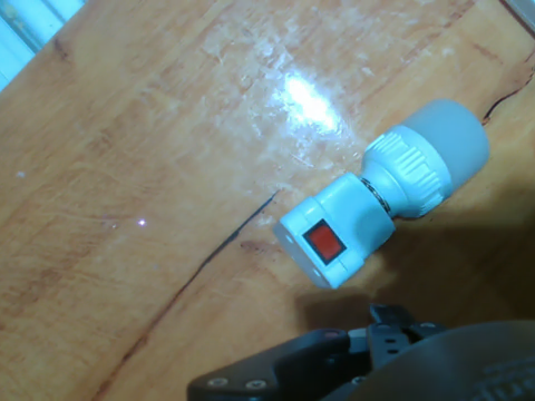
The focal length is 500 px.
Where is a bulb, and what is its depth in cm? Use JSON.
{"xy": [426, 156], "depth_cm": 25.3}
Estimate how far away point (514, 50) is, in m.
0.299
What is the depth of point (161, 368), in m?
0.327
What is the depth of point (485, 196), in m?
0.306
